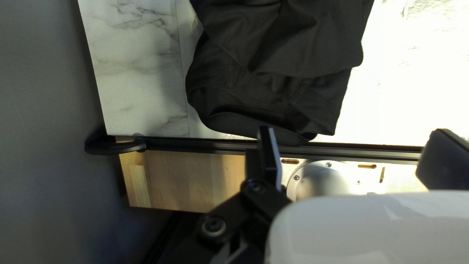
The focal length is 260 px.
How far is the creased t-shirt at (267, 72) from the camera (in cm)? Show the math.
True size: about 21.4 cm
Edge pixels: (187, 72), (349, 72)
Size in pixels = 349 - 187 = 162 px
Depth = focal length * true size / size in pixels = 260 * 21.4 / 162 = 34.3 cm
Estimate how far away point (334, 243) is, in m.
0.065
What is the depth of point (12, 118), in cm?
33.8
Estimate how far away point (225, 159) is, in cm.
46.3
